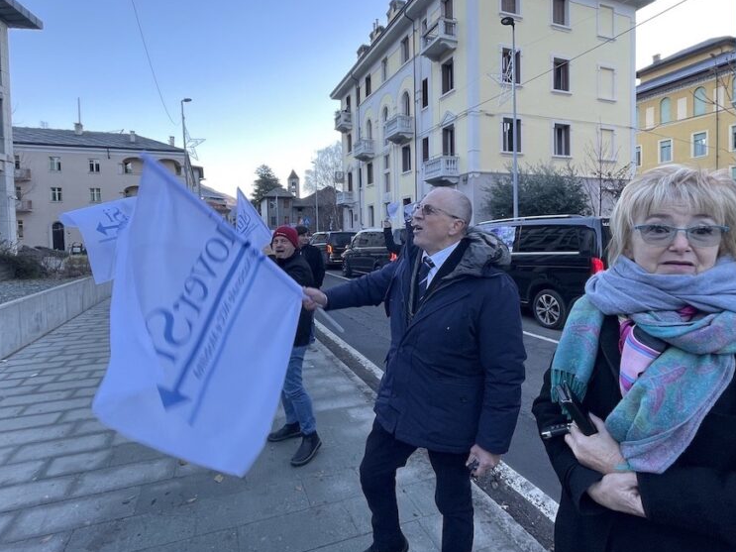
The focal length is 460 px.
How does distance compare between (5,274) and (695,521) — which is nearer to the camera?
(695,521)

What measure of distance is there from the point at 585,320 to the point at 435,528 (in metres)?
1.95

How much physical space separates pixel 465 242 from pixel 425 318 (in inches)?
16.1

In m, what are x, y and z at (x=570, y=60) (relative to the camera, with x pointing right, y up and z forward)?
(10.41, 11.12, 23.21)

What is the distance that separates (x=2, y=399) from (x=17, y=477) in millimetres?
2103

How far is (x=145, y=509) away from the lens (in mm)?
2984

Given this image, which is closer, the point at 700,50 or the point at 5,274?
the point at 5,274

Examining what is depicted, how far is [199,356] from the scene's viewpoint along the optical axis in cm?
144

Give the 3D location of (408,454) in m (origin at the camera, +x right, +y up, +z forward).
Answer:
(0.20, -0.87, 2.31)

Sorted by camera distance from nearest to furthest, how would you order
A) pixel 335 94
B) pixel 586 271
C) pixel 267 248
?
pixel 267 248 → pixel 586 271 → pixel 335 94

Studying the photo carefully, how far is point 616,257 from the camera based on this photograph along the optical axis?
137cm

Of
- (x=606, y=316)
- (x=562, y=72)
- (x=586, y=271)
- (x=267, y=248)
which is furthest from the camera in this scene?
(x=562, y=72)

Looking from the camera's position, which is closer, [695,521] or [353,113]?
[695,521]

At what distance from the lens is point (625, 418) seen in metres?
1.20

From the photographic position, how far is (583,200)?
21047mm

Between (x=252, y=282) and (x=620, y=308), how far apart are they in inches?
47.5

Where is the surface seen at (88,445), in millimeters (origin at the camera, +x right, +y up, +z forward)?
(-2315, -1394, 3867)

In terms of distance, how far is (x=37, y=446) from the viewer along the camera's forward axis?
386cm

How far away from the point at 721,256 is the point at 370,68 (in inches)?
1414

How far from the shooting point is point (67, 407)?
4.69m

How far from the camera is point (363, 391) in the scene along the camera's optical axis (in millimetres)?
5051

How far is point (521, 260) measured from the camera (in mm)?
8783

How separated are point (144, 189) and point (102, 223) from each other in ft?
10.8
